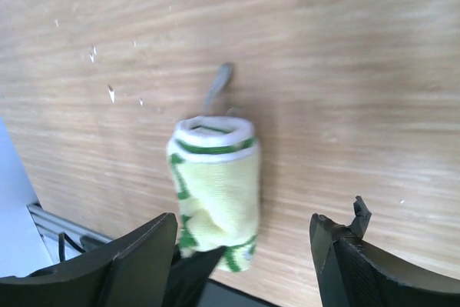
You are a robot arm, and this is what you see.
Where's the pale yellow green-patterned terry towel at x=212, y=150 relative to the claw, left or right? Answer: left
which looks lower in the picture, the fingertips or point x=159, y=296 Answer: point x=159, y=296
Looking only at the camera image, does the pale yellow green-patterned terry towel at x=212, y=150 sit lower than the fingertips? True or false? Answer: false
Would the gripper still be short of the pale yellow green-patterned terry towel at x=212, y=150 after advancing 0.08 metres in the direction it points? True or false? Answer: false
